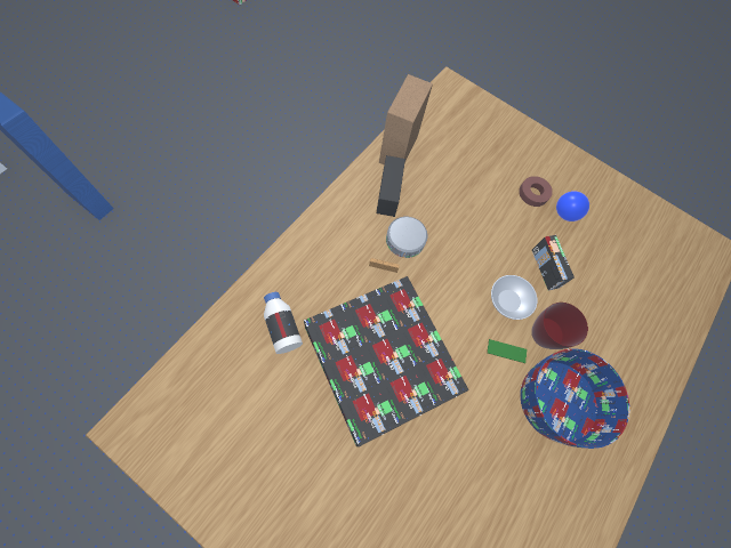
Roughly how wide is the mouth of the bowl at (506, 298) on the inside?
9.1cm.
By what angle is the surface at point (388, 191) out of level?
0°.
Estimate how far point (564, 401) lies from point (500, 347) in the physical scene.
15.1cm.
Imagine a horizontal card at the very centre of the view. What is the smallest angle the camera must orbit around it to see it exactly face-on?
22°.
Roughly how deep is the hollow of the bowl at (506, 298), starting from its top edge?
2.5cm.
